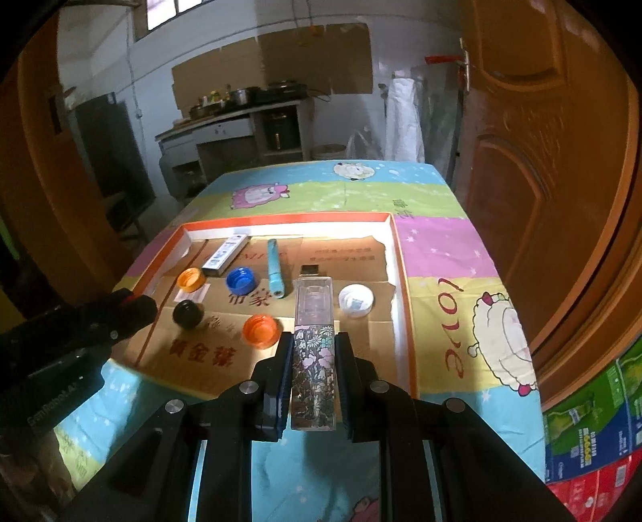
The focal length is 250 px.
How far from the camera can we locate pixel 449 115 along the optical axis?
3.501 ft

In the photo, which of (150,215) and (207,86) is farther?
(150,215)

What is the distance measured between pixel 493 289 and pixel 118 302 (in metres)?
0.348

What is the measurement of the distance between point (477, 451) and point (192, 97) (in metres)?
2.611

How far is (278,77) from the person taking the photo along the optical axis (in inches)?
60.01

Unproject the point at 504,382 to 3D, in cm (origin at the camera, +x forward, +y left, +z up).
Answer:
(14.9, -15.9, -9.1)

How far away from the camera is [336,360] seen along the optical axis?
4.19 inches

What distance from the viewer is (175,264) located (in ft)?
1.015

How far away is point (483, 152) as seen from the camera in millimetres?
643

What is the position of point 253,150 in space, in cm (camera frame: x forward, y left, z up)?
(168.2, 48.1, 95.1)

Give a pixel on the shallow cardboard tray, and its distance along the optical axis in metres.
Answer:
(398, 256), 0.235 metres

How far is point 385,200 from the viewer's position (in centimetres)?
37.5

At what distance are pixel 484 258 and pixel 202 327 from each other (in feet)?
1.095

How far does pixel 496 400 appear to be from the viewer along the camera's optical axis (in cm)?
14.1

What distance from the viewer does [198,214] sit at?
0.424m

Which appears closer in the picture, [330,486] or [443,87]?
[330,486]

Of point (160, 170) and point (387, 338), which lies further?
point (160, 170)

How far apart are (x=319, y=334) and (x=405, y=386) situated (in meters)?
0.090
